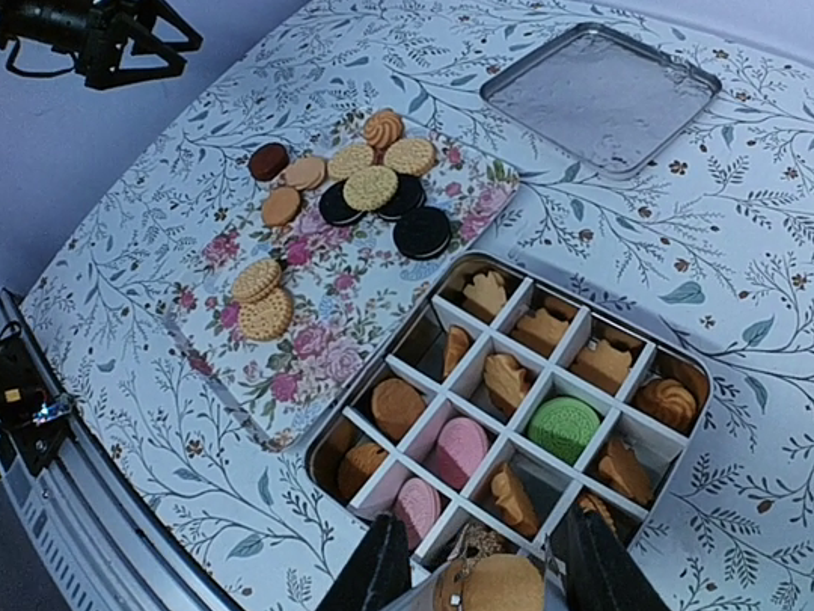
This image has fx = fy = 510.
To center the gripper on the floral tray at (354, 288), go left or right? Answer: Left, no doubt.
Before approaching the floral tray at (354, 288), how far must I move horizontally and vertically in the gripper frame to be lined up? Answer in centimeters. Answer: Move 10.0cm left and 9.3cm down.
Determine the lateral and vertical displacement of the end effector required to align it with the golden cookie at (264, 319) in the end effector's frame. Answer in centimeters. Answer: It's 17.2cm left and 10.8cm down.
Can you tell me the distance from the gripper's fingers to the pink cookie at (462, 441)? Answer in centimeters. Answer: I'd put it at 20.2cm.
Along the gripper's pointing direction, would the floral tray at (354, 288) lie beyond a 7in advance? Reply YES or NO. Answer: YES.
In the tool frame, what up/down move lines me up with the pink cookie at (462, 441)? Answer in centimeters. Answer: Go 12.5cm down.
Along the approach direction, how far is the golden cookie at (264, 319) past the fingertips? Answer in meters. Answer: The golden cookie at (264, 319): 0.266m.
